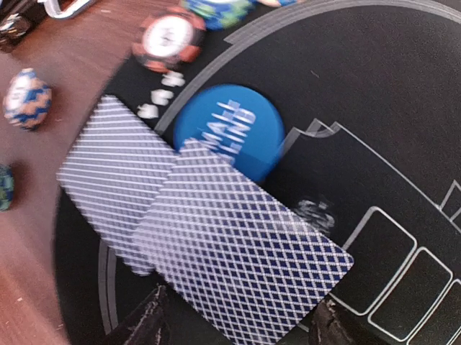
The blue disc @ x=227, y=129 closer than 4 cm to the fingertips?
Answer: no
